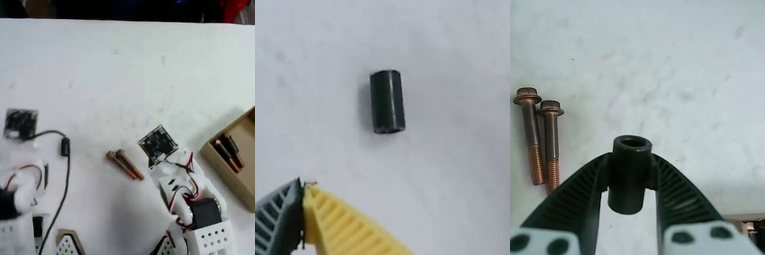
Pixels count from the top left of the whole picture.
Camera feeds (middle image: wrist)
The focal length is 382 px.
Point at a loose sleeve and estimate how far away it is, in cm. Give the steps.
Pixel: (387, 102)
Edge pixels: (384, 69), (389, 133)
Size in pixels = √((389 - 384)² + (133 - 69)²) = 64 px
Physical size ≈ 3.7 cm
Depth = focal length · physical size / size in pixels = 382 · 3.7 / 64 = 22.1 cm
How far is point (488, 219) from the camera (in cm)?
21.0
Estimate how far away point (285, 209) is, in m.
0.111
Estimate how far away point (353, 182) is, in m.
0.225
